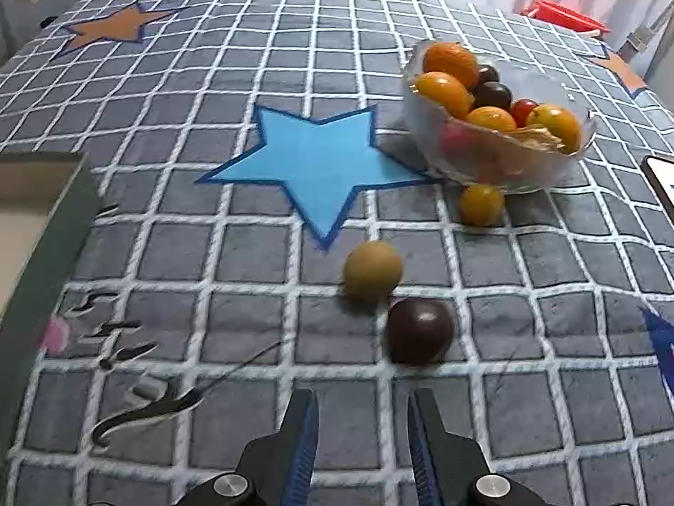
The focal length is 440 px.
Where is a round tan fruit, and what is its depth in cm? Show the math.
Position in the image: (372, 272)
Opposite edges: (372, 241), (372, 302)
Size in the image = 302 - 241 = 61 px
Actual size ≈ 2.6 cm
Depth = focal length × actual size / size in the image = 440 × 2.6 / 61 = 18.8 cm
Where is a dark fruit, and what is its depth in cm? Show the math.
Position in the image: (420, 327)
Opposite edges: (385, 327), (452, 336)
Size in the image = √((452 - 385)² + (336 - 327)²) = 68 px
Actual size ≈ 2.7 cm
Depth = focal length × actual size / size in the image = 440 × 2.7 / 68 = 17.5 cm
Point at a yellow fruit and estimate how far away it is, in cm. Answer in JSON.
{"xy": [479, 204], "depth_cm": 22.6}
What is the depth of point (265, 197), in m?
0.23
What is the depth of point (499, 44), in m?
0.41
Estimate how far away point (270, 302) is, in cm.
19.1
